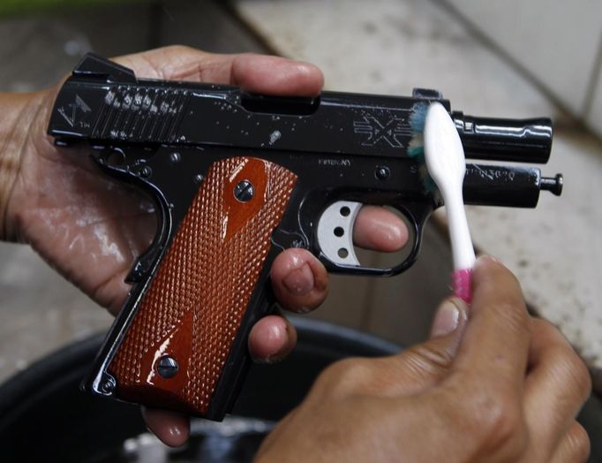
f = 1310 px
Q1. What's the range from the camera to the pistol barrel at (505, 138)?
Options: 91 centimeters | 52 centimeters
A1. 52 centimeters

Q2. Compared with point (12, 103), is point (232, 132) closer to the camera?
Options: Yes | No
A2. Yes

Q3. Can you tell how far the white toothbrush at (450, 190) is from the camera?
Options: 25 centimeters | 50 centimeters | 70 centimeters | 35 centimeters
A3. 50 centimeters

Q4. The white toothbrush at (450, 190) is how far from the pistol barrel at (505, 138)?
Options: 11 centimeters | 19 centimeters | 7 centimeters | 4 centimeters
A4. 4 centimeters

